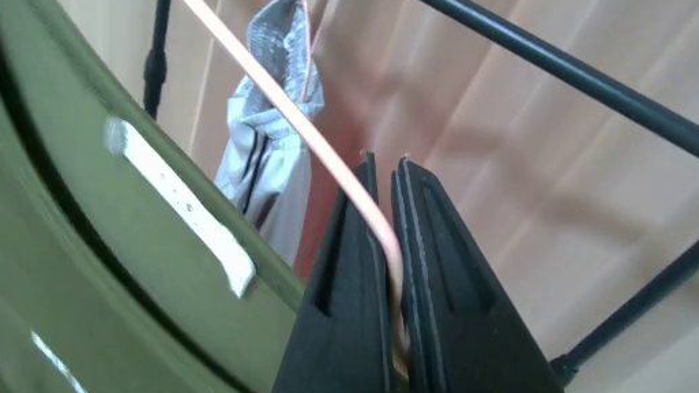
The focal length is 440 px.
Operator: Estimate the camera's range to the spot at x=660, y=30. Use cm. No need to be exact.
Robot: 50 centimeters
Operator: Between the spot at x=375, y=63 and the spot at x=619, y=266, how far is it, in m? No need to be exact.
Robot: 0.48 meters
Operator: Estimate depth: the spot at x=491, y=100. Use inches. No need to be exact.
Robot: 25 inches
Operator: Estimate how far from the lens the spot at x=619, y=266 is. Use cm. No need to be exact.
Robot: 65 centimeters
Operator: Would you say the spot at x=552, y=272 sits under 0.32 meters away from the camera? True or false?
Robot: false
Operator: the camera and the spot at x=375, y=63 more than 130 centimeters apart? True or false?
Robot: false
